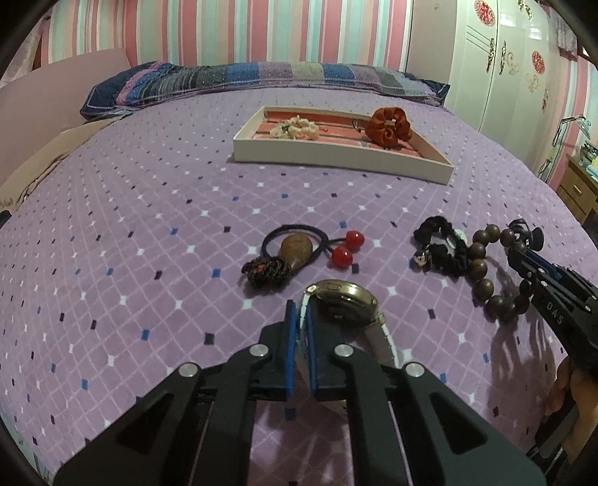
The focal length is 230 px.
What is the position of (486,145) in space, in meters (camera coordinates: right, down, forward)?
(0.676, -0.361, 0.568)

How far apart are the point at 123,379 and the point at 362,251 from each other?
0.21 metres

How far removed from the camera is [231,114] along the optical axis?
51.2 centimetres

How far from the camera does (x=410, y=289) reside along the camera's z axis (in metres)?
0.16

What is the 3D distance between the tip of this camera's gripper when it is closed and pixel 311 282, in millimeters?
37

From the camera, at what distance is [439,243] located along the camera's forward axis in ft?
0.66

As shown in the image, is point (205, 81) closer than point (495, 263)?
No

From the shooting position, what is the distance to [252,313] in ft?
0.48

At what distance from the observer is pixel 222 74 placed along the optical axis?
87.1 centimetres

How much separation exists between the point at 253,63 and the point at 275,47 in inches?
23.25

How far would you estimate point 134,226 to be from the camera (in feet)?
0.65

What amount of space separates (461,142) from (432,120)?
0.23 m

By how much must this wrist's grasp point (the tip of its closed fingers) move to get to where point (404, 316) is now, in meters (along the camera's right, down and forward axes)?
(0.075, 0.015, 0.016)

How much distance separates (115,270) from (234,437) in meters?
0.19

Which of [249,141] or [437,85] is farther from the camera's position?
[437,85]

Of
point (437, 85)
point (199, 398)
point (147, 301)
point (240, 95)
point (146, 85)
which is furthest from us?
point (437, 85)

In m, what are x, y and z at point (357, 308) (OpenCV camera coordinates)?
(0.031, 0.034, 0.117)

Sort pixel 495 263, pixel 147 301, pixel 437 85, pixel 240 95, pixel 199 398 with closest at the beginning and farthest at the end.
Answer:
pixel 199 398
pixel 147 301
pixel 495 263
pixel 240 95
pixel 437 85

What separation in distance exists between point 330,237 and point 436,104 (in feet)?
4.78

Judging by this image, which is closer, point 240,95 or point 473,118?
point 240,95

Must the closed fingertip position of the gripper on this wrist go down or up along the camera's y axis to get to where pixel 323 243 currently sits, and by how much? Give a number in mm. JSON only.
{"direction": "up", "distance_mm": 36}

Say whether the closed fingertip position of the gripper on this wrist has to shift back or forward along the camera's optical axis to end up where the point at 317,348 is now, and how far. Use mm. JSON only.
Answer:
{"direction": "back", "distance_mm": 53}

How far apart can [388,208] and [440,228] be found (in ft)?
0.20

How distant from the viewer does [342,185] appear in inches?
10.33

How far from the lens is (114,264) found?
0.527 ft

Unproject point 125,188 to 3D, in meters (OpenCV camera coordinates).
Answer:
(-0.249, -0.082, 0.254)

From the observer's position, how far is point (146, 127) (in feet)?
1.68
